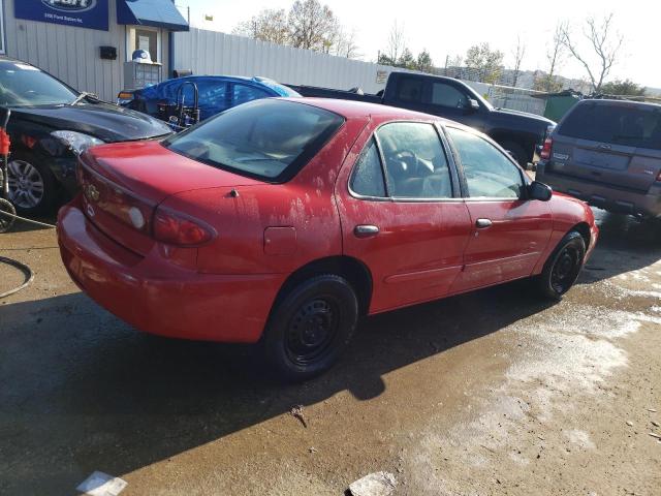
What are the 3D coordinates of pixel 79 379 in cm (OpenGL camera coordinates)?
(-140, -73, -303)

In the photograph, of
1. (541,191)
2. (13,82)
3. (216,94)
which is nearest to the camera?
(541,191)

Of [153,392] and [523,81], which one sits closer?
[153,392]

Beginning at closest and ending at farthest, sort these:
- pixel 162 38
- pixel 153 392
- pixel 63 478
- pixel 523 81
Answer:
1. pixel 63 478
2. pixel 153 392
3. pixel 162 38
4. pixel 523 81

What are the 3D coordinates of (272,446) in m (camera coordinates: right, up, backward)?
(-0.29, -0.99, -2.71)

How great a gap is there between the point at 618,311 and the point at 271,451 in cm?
395

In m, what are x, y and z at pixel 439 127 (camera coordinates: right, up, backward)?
(0.78, 0.86, -3.88)

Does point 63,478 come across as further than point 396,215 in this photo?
No

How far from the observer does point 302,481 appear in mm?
2516

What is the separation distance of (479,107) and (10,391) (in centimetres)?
1025

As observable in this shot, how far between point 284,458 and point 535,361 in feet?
7.17

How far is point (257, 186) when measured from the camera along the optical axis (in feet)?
9.36

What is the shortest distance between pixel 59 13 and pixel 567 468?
13404mm

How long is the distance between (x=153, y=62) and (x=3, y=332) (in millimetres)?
11124

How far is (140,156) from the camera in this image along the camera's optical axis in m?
3.18

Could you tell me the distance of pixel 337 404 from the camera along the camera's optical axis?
313 cm

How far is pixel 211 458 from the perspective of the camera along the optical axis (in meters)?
2.58

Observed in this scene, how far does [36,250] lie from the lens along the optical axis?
4840 millimetres

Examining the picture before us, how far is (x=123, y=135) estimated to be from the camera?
222 inches

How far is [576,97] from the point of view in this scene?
21.2 metres

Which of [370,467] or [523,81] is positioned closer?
[370,467]

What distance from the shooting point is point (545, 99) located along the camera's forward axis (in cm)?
2411

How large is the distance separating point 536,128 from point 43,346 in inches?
404
